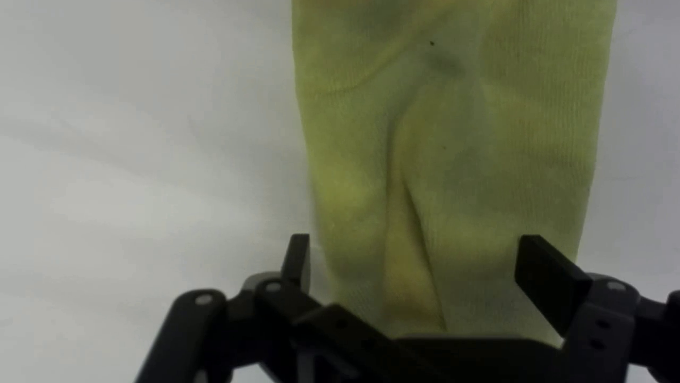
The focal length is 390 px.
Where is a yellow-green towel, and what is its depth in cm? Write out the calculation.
Position in the image: (449, 85)
Opposite edges: (310, 169), (593, 169)
Size in the image = 593 − 310 = 283 px
Actual size ≈ 12.4 cm
Distance from the camera = focal length × actual size ÷ size in the image = 390 × 12.4 ÷ 283 = 17.1 cm
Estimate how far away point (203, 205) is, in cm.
18.1
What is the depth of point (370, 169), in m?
0.17
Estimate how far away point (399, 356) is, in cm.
7.9
